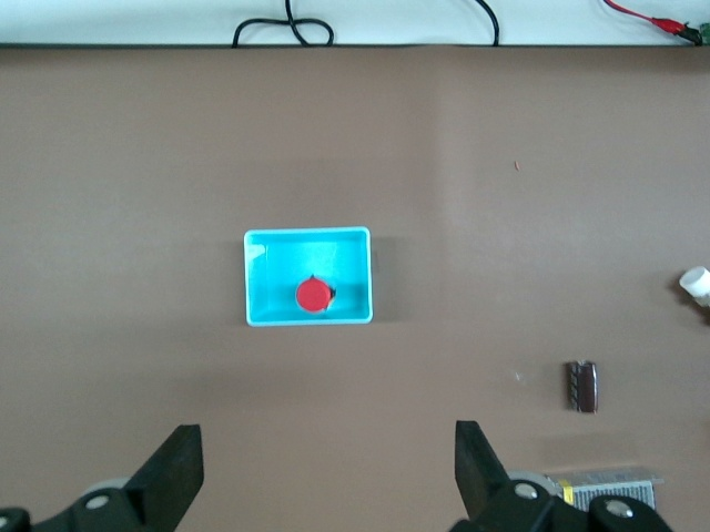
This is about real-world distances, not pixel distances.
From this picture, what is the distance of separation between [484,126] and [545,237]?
16.6 cm

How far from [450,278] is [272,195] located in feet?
0.844

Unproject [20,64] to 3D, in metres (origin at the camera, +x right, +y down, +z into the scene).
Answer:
(-0.446, -0.272, 0.564)

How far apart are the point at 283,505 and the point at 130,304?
33.4 centimetres

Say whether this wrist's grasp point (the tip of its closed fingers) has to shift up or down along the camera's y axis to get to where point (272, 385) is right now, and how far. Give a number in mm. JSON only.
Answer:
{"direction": "down", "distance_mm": 88}

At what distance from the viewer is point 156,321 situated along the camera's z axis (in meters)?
0.564

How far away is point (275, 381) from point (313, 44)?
0.446m

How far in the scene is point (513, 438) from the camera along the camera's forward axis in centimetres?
56.1

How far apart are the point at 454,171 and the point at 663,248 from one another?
0.294 metres

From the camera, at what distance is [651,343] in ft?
1.834

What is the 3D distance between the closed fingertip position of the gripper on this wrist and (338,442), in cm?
43.1

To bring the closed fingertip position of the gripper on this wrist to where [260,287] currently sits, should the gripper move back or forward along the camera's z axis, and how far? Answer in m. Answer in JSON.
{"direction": "forward", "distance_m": 0.376}

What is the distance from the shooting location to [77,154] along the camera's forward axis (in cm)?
56.4

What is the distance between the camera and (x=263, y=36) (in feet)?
1.844

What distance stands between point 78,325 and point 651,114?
2.640 feet

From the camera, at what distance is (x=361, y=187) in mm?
562

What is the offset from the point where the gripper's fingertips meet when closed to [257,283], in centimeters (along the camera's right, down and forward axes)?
(-11.5, -4.7, 37.2)

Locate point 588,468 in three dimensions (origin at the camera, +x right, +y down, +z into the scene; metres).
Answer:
(0.302, 0.260, 0.560)

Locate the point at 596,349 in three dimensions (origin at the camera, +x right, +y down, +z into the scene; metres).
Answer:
(0.312, 0.103, 0.560)

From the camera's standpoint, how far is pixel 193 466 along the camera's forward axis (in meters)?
0.143

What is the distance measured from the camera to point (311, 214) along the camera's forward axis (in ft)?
1.845

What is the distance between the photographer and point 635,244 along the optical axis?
559 mm
